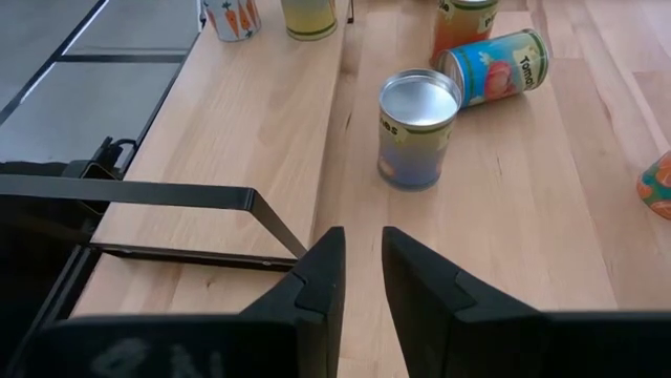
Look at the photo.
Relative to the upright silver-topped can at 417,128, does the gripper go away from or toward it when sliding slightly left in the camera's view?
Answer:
away from
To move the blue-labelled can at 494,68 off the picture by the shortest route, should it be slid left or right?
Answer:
right
